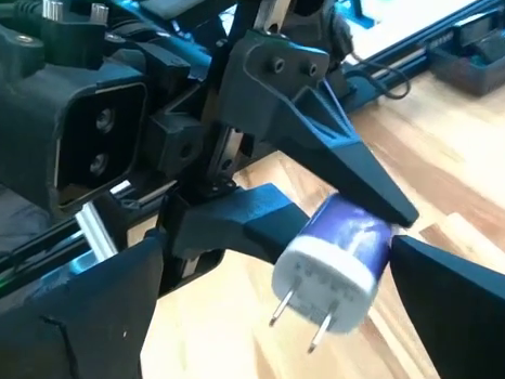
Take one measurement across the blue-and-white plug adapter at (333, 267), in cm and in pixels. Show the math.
Real size ~ 4.0 cm
Edge pixels: (303, 317), (368, 213)
Size in the image = sqrt((368 - 303)**2 + (317 - 213)**2) = 123 px
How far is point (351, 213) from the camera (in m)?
0.12
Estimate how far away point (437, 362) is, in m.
0.09
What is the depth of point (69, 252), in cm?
50.0
